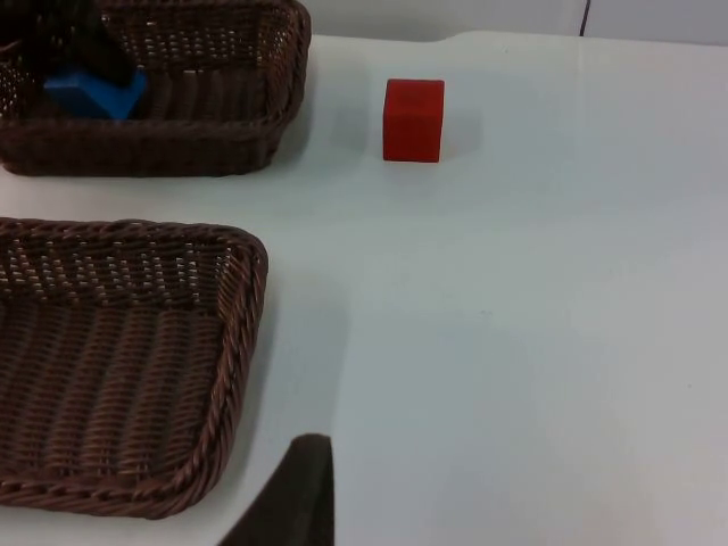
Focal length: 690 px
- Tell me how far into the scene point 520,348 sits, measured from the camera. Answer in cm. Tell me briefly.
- I'd say 47.0 cm.
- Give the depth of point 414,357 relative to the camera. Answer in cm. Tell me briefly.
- Depth: 46.7 cm.
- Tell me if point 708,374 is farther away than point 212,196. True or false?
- false
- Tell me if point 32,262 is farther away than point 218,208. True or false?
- false
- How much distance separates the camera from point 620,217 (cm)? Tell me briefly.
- Somewhere near 54.7 cm.
